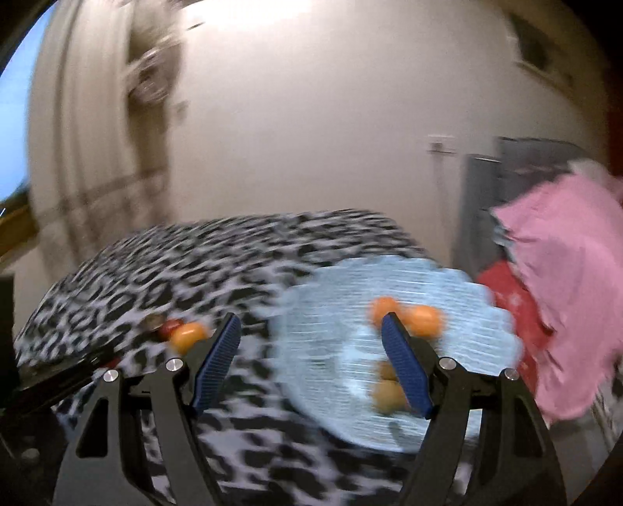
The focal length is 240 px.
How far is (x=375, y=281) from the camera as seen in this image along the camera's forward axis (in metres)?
0.271

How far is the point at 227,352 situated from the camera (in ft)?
0.310

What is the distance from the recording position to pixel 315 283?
248 millimetres

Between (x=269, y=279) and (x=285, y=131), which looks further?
(x=285, y=131)

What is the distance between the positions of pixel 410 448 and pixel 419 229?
4.303ft

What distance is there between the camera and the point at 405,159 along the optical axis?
3.588ft

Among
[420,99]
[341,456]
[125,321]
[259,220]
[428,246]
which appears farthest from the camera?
[428,246]

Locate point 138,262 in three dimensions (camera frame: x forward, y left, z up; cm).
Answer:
(40.0, 34.8, -1.5)

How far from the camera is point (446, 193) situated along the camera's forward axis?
3.765ft

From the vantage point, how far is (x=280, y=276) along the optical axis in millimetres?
341

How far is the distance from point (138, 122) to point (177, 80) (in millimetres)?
320

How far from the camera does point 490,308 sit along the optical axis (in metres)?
0.181

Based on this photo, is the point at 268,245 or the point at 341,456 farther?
the point at 268,245

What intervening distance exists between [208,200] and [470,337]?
4.334ft

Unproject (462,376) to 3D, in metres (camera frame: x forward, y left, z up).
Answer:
(0.060, -0.052, -0.040)

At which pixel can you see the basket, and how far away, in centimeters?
(335, 311), 25.2 centimeters

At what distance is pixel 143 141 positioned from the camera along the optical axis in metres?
0.965

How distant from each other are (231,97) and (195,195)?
580mm
